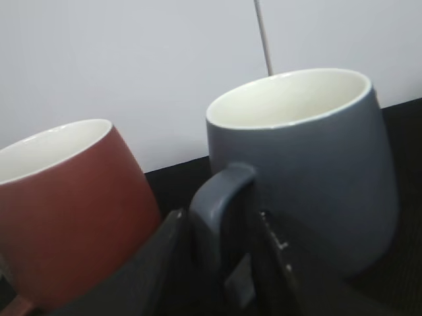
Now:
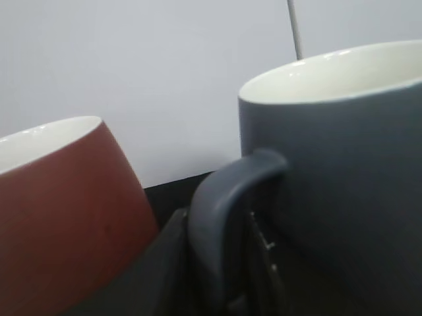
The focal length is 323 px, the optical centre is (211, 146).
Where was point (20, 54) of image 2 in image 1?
[30, 59]
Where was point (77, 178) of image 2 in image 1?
[104, 168]
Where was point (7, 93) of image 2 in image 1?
[19, 93]
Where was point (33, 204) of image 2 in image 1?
[77, 188]
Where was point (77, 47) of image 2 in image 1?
[81, 53]
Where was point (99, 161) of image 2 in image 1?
[117, 155]
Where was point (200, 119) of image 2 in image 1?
[188, 114]
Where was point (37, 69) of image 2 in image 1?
[45, 72]
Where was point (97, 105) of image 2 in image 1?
[99, 103]
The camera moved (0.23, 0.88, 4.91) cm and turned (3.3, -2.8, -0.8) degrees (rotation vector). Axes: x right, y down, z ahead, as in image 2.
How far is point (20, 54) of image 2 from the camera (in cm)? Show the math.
Match in image 1: (30, 59)
Lens distortion: small
With the camera's turn undone = (30, 59) rotated by (-3.3, 2.8, 0.8) degrees = (54, 78)
Disparity in x = 54 - 20 = 34 px
Pixels from centre = 54 - 211 = -157 px
Depth = (focal length * move right - pixels from centre * move ahead) / disparity = (323 * 0.23 - (-157) * 4.91) / 34 = (74.29 - (-770.87)) / 34 = 845.16 / 34 = 24.9 cm
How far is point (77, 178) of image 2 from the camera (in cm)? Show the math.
Match in image 1: (104, 168)
Lens distortion: small
With the camera's turn undone = (104, 168) rotated by (-3.3, 2.8, 0.8) degrees = (120, 185)
Disparity in x = 120 - 77 = 43 px
Pixels from centre = 120 - 211 = -91 px
Depth = (focal length * move right - pixels from centre * move ahead) / disparity = (323 * 0.23 - (-91) * 4.91) / 43 = (74.29 - (-446.81)) / 43 = 521.1 / 43 = 12.1 cm
